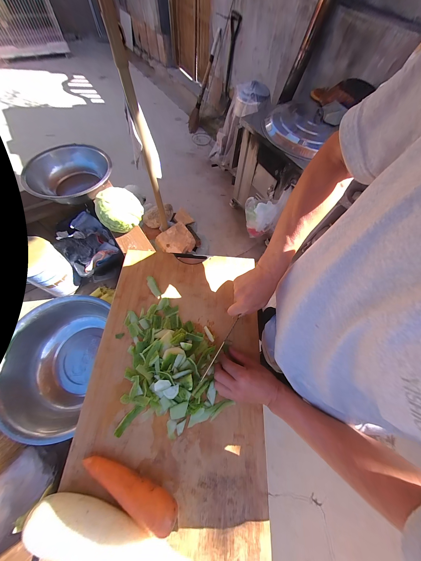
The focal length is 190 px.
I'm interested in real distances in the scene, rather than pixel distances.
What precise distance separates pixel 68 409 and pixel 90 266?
41.2cm

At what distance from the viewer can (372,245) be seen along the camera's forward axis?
18.3cm

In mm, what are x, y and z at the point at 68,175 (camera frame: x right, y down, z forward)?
(-481, -356, 642)

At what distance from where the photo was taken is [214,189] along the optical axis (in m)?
1.799

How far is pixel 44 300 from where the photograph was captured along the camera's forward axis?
0.679m

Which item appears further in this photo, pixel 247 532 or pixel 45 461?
pixel 45 461

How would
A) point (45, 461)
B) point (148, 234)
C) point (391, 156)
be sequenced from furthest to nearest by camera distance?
point (148, 234) > point (45, 461) > point (391, 156)

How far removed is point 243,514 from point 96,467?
0.853 feet

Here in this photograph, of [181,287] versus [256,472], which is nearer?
[256,472]

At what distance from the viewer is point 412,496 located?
8.91 inches

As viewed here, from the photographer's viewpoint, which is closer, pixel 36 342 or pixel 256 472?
pixel 256 472

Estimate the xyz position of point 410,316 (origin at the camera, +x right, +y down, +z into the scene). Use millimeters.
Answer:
(157, 28, 149)

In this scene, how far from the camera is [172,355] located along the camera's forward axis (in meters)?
0.393

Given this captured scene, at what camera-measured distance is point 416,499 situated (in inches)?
8.80

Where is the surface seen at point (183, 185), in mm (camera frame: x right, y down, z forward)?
(-253, -885, 1770)

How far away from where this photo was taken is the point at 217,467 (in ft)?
1.123

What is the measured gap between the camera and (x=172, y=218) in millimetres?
1081

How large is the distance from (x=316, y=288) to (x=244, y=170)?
136.8 cm

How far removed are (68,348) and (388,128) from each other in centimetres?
82.0

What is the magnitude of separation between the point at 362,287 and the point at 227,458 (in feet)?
1.231

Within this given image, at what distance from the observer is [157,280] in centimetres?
49.3

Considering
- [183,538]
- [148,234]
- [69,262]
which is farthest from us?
[148,234]

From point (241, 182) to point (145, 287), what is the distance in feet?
4.301
